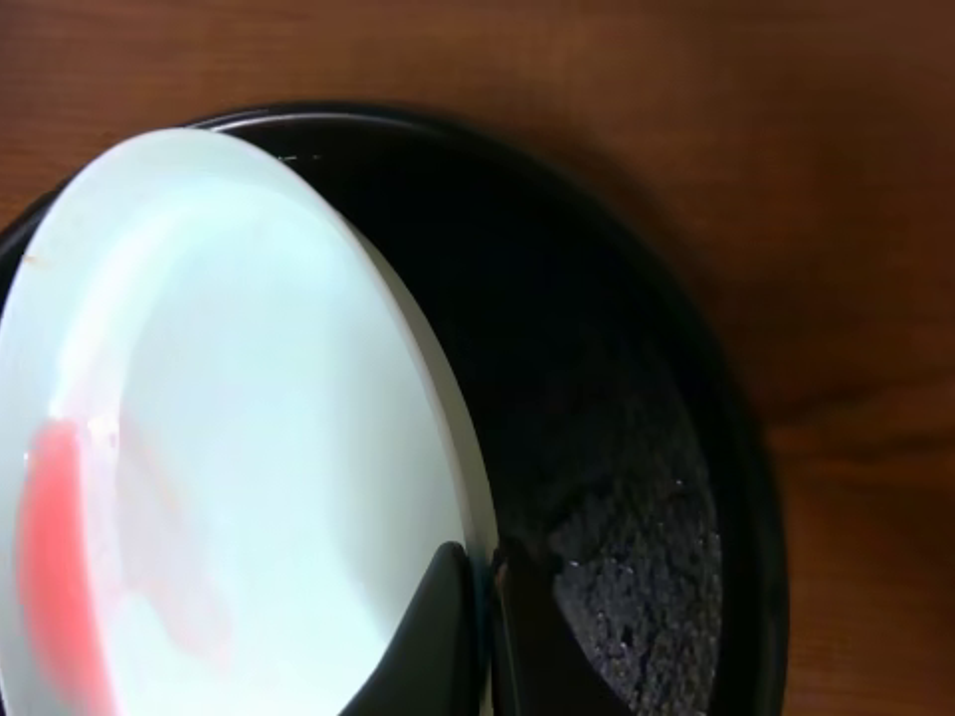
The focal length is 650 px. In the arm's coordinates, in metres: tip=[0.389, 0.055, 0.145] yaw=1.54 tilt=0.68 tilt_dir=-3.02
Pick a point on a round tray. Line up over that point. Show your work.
Round tray: at (617, 430)
Where the gripper would land: (513, 545)
Gap right in the image: about 0.040 m
Gap up in the image: about 0.041 m
Image right, in the arm's axes = (cos(yaw), sin(yaw)) = (cos(1.54), sin(1.54)) = (0.031, 1.000)
Image up, in the arm's axes = (-sin(yaw), cos(yaw)) = (-1.000, 0.031)
Move = gap right * image right + gap up * image up = 0.040 * (0.031, 1.000) + 0.041 * (-1.000, 0.031) = (-0.040, 0.041) m
Goal = tip + move = (0.389, 0.055) + (-0.040, 0.041) = (0.349, 0.096) m
Length of the move = sqrt((-0.040)^2 + 0.041^2) = 0.057 m
Lined up already (within 0.02 m)? 0.057 >= 0.02, so no
